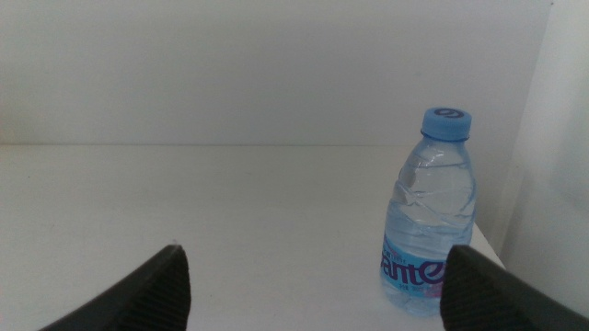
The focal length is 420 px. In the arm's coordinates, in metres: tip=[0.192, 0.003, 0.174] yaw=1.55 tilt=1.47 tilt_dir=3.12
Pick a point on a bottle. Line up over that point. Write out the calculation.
Bottle: at (430, 212)
Spot straight below the gripper: below the image
Error right in the image ≈ 0.092 m
Error up in the image ≈ 0.159 m
Image right, in the arm's axes = (cos(yaw), sin(yaw)) = (cos(1.55), sin(1.55)) = (0.021, 1.000)
Image up, in the arm's axes = (-sin(yaw), cos(yaw)) = (-1.000, 0.021)
Move = error right × image right + error up × image up = 0.092 × (0.021, 1.000) + 0.159 × (-1.000, 0.021) = (-0.157, 0.095) m
Goal = tip + move = (0.192, 0.003) + (-0.157, 0.095) = (0.035, 0.098) m
Distance to move = √((-0.157)² + 0.095²) = 0.184 m
Already lined up (within 0.02 m)? 0.184 ≥ 0.02, so no
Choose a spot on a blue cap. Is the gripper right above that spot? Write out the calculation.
Blue cap: at (446, 120)
Spot straight below the gripper: below the image
Error right in the image ≈ 0.092 m
Error up in the image ≈ 0.166 m
Image right, in the arm's axes = (cos(yaw), sin(yaw)) = (cos(1.55), sin(1.55)) = (0.021, 1.000)
Image up, in the arm's axes = (-sin(yaw), cos(yaw)) = (-1.000, 0.021)
Move = error right × image right + error up × image up = 0.092 × (0.021, 1.000) + 0.166 × (-1.000, 0.021) = (-0.164, 0.095) m
Goal = tip + move = (0.192, 0.003) + (-0.164, 0.095) = (0.028, 0.098) m
Distance to move = √((-0.164)² + 0.095²) = 0.190 m
Lined up (within 0.02 m)? 0.190 ≥ 0.02, so no
